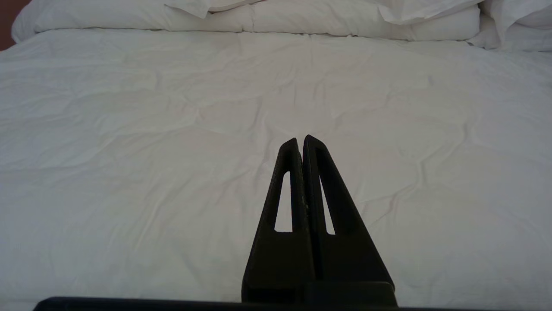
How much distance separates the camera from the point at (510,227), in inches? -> I'd estimate 16.9 in.
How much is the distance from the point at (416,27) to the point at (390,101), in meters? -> 0.528 m or so.
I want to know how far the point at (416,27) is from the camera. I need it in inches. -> 40.6 in, roughly.
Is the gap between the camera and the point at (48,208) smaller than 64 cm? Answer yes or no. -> yes
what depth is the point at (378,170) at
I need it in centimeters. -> Maybe 50.8 cm.
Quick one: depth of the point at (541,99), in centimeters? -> Estimated at 74.8 cm.
